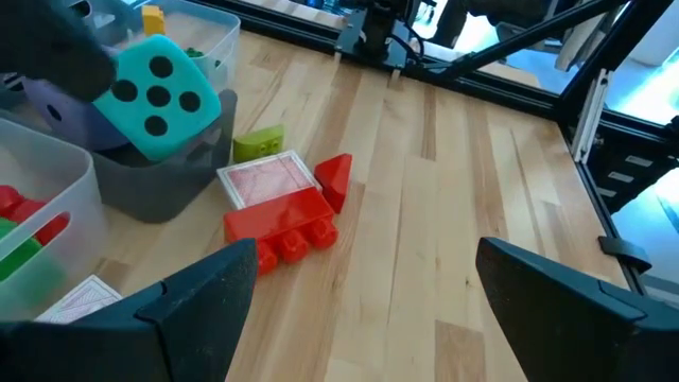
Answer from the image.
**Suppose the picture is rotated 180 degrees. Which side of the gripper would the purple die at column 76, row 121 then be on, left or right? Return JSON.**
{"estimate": "right"}

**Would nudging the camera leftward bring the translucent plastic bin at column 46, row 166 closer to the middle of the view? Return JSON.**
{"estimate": "yes"}

